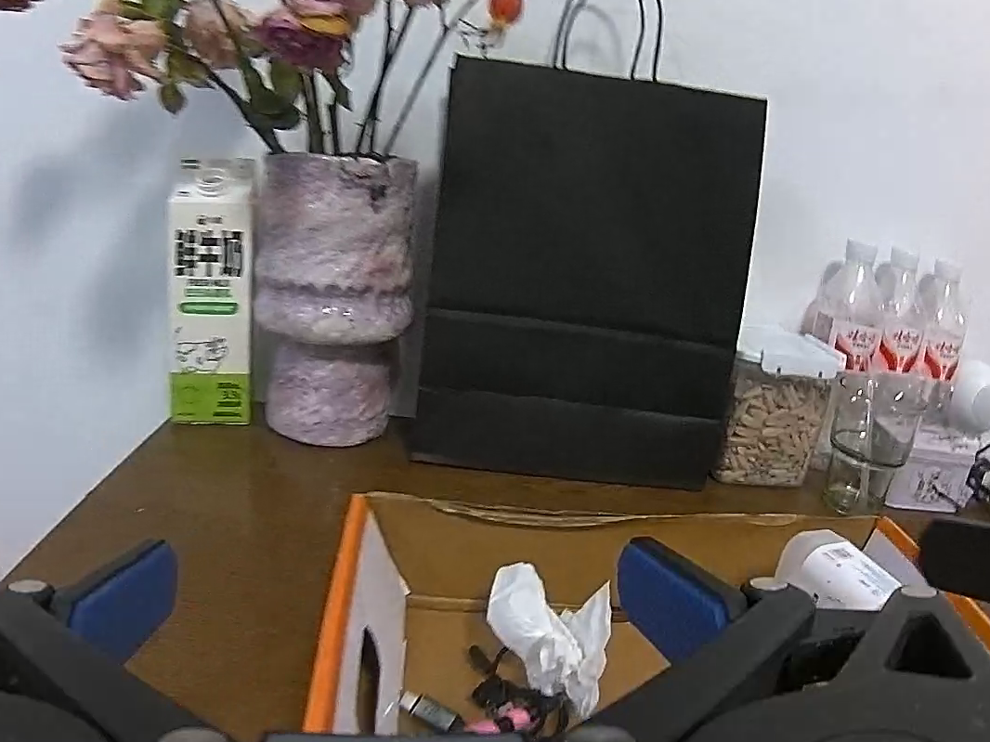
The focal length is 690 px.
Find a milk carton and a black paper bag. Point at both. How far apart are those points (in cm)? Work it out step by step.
Milk carton: at (210, 210), depth ≈ 55.5 cm
Black paper bag: at (597, 205), depth ≈ 50.7 cm
Gap across the image ≈ 31.0 cm
Depth gap = 55.5 - 50.7 = 4.8 cm
Distance = sqrt(gap across the image^2 + depth gap^2) = sqrt(31.0^2 + 4.8^2) = 31.4 cm
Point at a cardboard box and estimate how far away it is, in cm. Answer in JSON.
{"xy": [416, 566], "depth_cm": 37.5}
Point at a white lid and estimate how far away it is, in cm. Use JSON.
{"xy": [783, 352], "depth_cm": 51.8}
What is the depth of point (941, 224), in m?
0.56
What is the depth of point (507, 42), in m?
0.57
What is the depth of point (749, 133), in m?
0.46
